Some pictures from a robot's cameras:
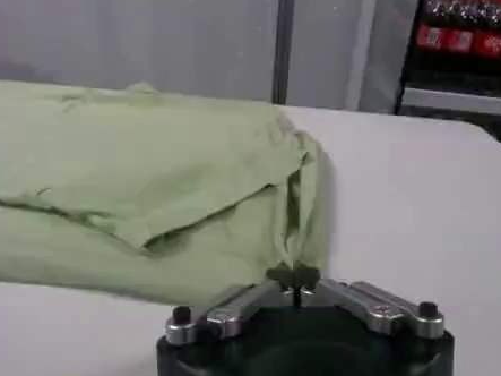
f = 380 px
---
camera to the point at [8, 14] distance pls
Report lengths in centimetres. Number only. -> 155.2
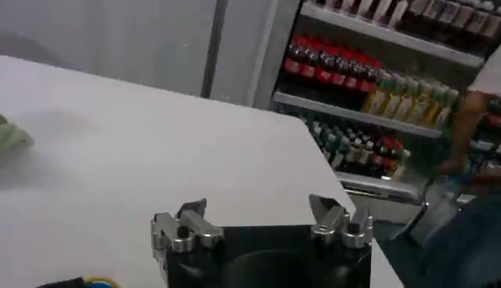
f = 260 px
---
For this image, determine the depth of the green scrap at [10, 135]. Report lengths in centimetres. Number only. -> 34.0
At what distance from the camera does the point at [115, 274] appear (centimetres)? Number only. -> 24.6
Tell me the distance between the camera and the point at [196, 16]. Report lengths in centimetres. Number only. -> 152.9
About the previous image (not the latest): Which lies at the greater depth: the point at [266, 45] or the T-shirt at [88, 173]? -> point at [266, 45]
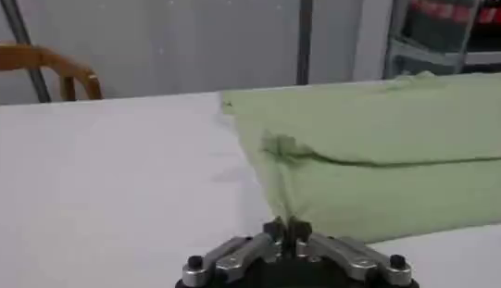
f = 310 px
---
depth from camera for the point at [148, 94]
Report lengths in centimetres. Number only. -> 155.9
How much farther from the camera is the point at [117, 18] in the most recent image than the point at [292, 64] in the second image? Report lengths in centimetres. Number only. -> 28.5
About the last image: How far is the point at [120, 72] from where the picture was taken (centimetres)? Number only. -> 148.7
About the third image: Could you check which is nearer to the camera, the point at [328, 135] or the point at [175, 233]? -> point at [175, 233]
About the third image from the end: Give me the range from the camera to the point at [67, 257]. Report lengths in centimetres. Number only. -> 24.0
